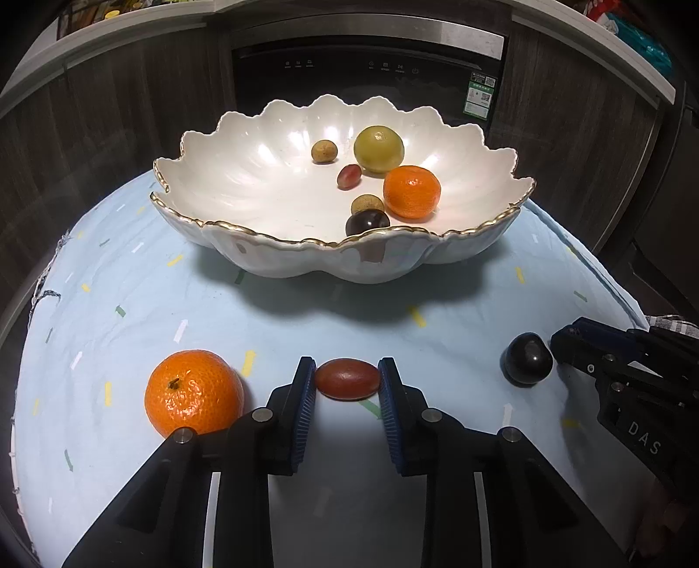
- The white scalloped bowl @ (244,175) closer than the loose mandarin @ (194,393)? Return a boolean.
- false
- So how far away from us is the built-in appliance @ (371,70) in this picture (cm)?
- about 36.4 cm
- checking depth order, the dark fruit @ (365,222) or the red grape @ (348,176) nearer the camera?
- the dark fruit
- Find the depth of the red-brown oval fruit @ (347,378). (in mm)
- about 111 mm
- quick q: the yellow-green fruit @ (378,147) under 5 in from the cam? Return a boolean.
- false
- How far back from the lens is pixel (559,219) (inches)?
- about 15.6 in
